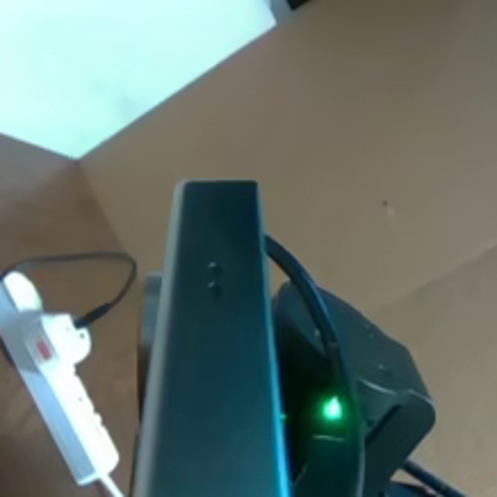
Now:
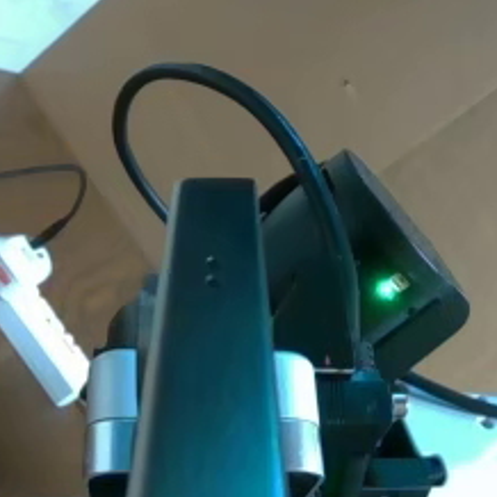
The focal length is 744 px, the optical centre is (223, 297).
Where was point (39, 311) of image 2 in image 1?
[73, 388]
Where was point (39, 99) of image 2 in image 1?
[93, 185]
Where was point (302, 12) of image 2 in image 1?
[351, 134]
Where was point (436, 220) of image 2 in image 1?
[462, 343]
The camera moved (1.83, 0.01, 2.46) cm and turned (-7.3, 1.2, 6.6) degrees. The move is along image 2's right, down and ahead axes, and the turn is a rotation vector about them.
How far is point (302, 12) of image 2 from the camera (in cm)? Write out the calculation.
Same point in image 1: (351, 134)
Lens distortion: small
Corrected for the turn = (351, 134) rotated by (7.3, -1.2, -6.6) degrees = (314, 19)
Parallax in x = 314 - 302 = 12 px
Pixels from centre = 314 - 223 = 91 px
Depth = (focal length × move right - pixels from centre × move ahead) / parallax = (744 × 1.83 - 91 × 2.46) / 12 = (1361.52 - 223.86) / 12 = 1137.66 / 12 = 94.8 cm
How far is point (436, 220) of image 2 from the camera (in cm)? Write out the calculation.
Same point in image 1: (462, 343)
Lens distortion: small
Corrected for the turn = (462, 343) rotated by (7.3, -1.2, -6.6) degrees = (444, 221)
Parallax in x = 444 - 436 = 8 px, too small to triangulate
Estimated depth ≈ 97.3 cm
